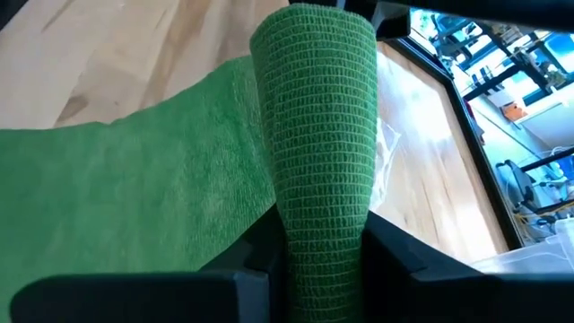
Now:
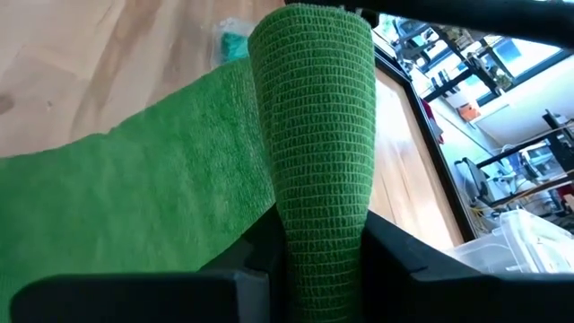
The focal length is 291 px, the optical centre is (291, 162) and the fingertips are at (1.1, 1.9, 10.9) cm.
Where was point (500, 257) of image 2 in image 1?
[552, 268]
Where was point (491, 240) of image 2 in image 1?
[542, 248]
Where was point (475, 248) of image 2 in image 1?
[522, 256]
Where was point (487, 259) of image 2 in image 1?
[536, 269]
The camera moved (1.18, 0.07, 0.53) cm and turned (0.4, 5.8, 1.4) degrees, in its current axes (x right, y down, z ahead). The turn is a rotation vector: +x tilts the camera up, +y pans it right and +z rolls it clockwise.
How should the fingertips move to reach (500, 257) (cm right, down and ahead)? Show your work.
In image 1: (552, 268)
Lens distortion: small
With the camera's turn undone = (552, 268) rotated by (-0.4, -5.8, -1.4) degrees = (506, 256)
Parallax in x = 506 - 500 = 6 px, too small to triangulate
Depth by eye: about 26.9 cm
Right of the camera: about 19.5 cm
Down from the camera: about 8.9 cm
From the fingertips = (right, down, depth) - fingertips = (19.5, 8.9, 26.9) - (1.1, 1.9, 10.9) = (18.4, 7.0, 16.0) cm
Would the fingertips close on that exact spot? no
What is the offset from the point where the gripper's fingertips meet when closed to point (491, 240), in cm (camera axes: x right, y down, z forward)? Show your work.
In image 1: (542, 248)
Lens distortion: small
With the camera's turn undone = (542, 248) rotated by (-0.4, -5.8, -1.4) degrees = (497, 238)
Parallax in x = 497 - 491 = 6 px, too small to triangulate
Depth by eye: about 27.9 cm
Right of the camera: about 19.4 cm
Down from the camera: about 7.5 cm
From the fingertips = (right, down, depth) - fingertips = (19.4, 7.5, 27.9) - (1.1, 1.9, 10.9) = (18.3, 5.6, 17.0) cm
Would the fingertips close on that exact spot? no
